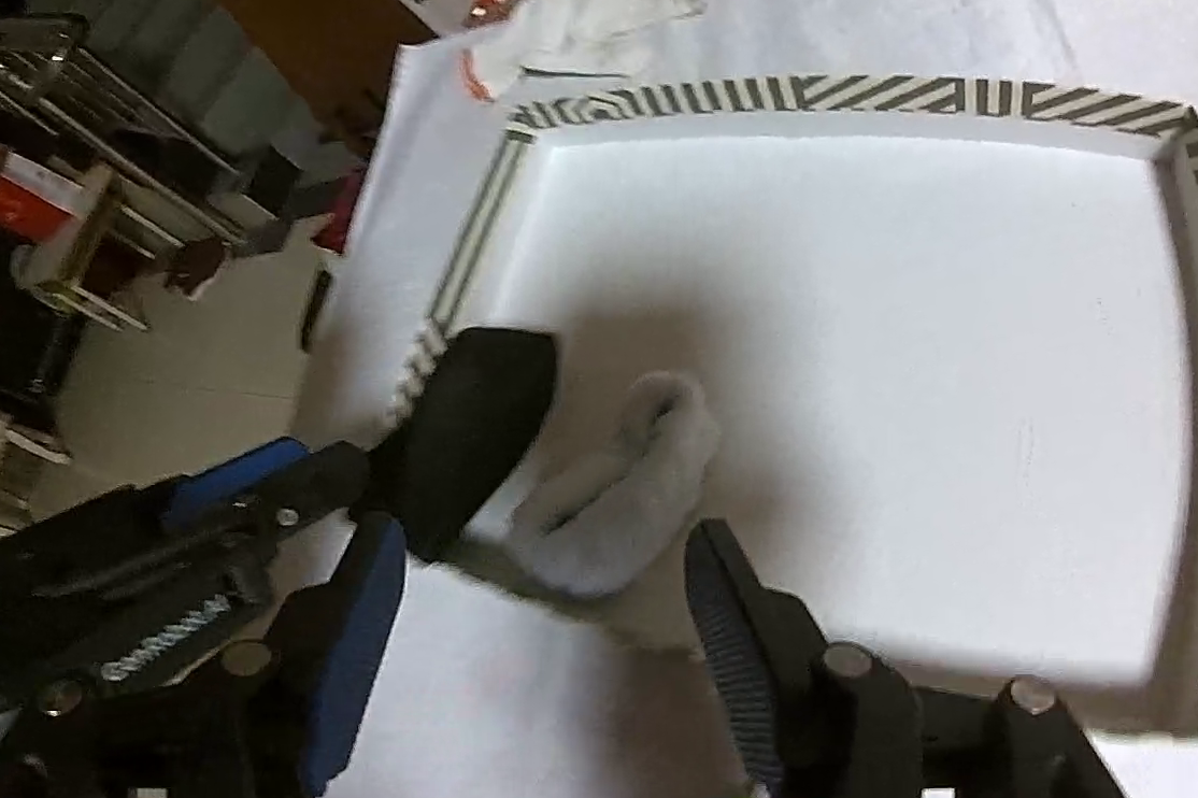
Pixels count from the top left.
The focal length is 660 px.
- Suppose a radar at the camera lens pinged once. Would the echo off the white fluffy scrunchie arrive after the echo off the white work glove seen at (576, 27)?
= no
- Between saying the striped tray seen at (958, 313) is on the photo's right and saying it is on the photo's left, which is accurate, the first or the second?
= the first
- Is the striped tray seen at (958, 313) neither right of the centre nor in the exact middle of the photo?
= no
